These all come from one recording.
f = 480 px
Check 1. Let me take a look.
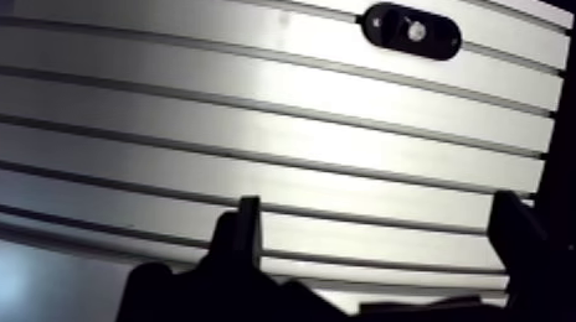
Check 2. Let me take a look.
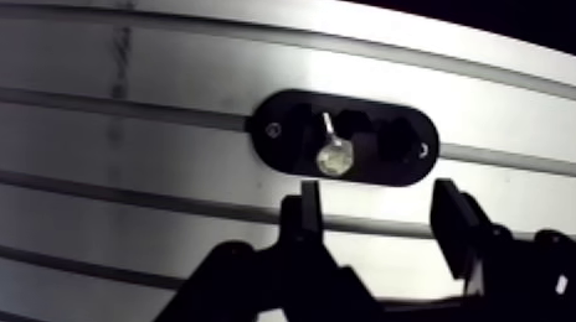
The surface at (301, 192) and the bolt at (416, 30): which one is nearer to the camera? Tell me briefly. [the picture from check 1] Should be the bolt at (416, 30).
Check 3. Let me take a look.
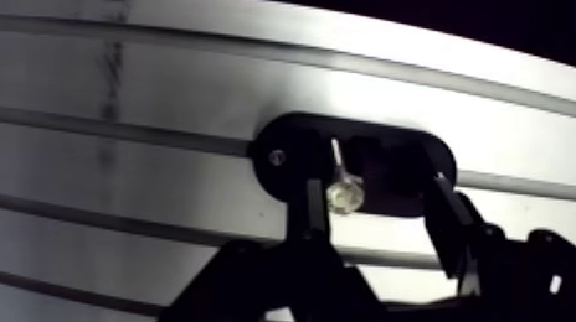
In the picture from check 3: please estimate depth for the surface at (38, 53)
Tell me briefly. 22.0 cm, roughly.
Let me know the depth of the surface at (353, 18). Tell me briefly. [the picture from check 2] 24.9 cm, roughly.
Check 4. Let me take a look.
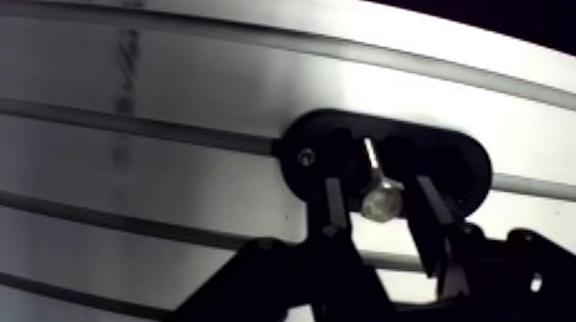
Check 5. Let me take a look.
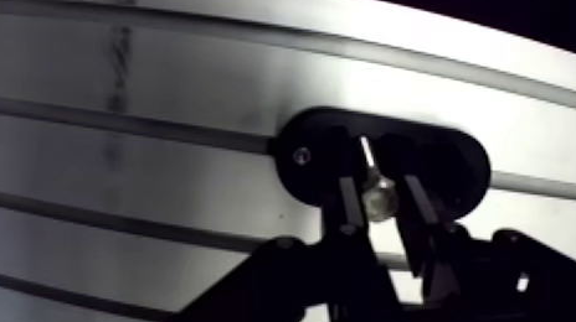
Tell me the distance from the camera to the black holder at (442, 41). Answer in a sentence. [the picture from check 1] It's 42.5 cm away.
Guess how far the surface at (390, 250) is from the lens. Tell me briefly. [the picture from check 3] Somewhere near 25.2 cm.
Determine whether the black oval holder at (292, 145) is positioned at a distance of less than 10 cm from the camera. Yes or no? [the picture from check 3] no
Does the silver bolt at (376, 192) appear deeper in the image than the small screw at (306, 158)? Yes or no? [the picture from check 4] no
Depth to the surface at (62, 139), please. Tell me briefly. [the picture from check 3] Approximately 23.0 cm.
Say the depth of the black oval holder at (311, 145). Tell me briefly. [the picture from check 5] About 20.8 cm.
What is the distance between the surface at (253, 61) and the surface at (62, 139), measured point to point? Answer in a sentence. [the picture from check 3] They're about 10.8 cm apart.
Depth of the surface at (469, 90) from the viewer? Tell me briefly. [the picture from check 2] Depth: 26.1 cm.
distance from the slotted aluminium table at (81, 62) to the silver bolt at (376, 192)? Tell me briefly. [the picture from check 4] 14.6 cm or so.
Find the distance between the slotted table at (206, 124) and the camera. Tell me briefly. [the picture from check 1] Somewhere near 45.3 cm.
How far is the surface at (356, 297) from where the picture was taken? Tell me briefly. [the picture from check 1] 50.5 cm from the camera.
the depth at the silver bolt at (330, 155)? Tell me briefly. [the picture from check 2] Approximately 20.6 cm.
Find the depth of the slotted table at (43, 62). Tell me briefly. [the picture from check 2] Depth: 24.1 cm.
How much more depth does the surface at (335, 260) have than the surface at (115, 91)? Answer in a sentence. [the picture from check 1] The surface at (335, 260) is farther by 7.1 cm.
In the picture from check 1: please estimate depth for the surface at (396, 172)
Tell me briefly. 48.5 cm or so.
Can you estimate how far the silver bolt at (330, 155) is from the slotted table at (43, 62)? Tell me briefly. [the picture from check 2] Estimated: 17.0 cm.
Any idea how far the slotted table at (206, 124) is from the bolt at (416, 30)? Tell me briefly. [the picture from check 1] Just about 21.5 cm.
